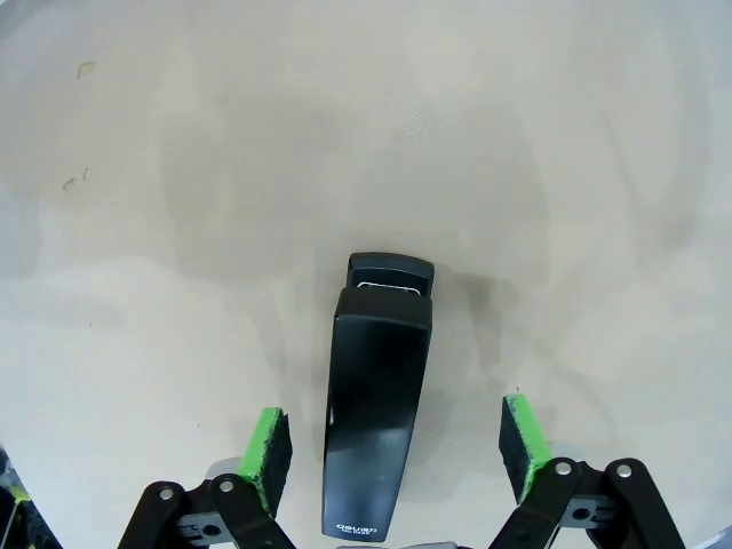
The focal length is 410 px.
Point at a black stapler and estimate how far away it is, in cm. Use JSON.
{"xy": [382, 320], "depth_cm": 11.4}
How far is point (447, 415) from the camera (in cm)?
18.0
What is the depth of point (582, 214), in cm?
15.6
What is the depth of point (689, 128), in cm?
14.2
